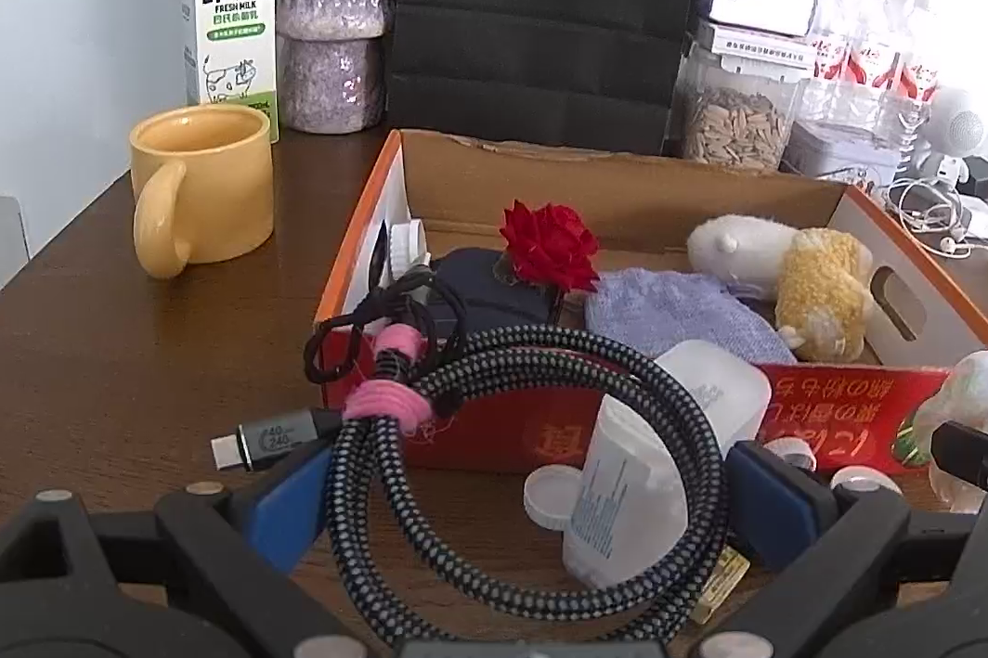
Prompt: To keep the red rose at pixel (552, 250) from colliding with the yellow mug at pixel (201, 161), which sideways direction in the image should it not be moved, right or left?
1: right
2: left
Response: 2

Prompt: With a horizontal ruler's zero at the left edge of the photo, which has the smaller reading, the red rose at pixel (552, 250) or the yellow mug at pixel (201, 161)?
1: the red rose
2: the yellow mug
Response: 2

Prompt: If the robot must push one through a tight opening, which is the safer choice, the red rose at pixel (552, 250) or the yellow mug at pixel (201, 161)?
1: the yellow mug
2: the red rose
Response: 2

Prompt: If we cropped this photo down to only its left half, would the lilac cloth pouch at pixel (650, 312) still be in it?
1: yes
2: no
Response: 2

